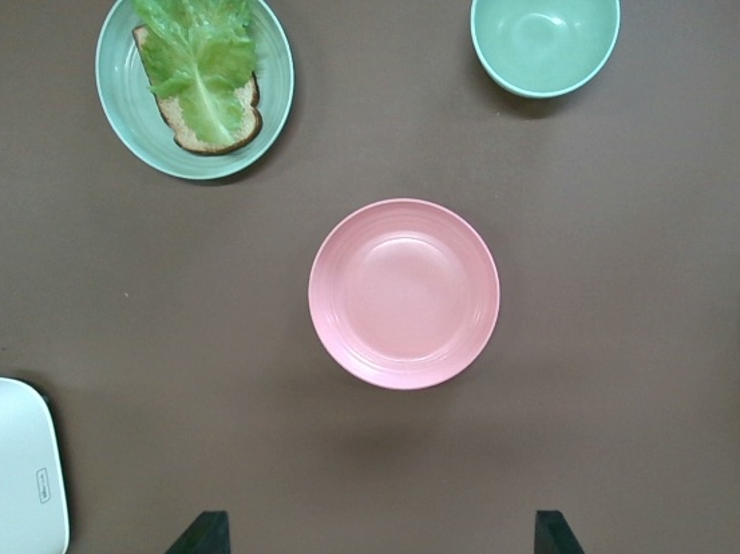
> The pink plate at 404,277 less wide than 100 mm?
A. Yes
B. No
B
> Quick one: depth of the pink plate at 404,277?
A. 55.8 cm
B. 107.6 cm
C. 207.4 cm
A
